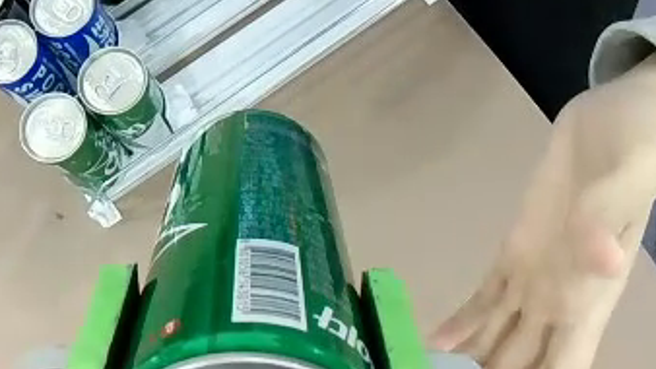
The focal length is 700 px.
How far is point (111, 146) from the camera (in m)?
0.555
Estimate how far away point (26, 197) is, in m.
0.623
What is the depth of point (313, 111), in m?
0.618
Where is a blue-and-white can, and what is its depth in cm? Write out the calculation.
Location: (72, 24)
Opposite edges: (45, 40), (97, 2)
Apparent span = √((97 - 45)² + (40 - 2)²) = 64 px
True span ≈ 4.8 cm
Depth = focal length × true span / apparent span = 700 × 4.8 / 64 = 52.5 cm
